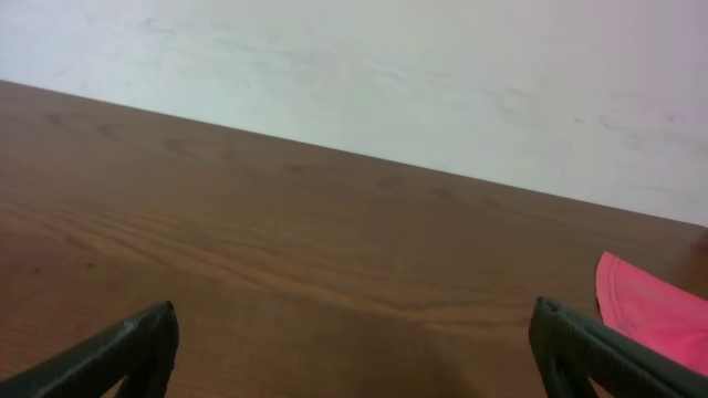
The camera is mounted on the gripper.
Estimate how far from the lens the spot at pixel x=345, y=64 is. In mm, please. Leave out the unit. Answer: 554
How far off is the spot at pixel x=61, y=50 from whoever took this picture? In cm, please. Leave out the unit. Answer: 61.2
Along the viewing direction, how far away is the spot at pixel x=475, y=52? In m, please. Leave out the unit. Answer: 0.521
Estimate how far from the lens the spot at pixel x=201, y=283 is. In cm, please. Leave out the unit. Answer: 31.9
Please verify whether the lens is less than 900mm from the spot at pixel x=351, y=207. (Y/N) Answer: Y
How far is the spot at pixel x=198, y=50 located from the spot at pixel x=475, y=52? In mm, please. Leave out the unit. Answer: 431
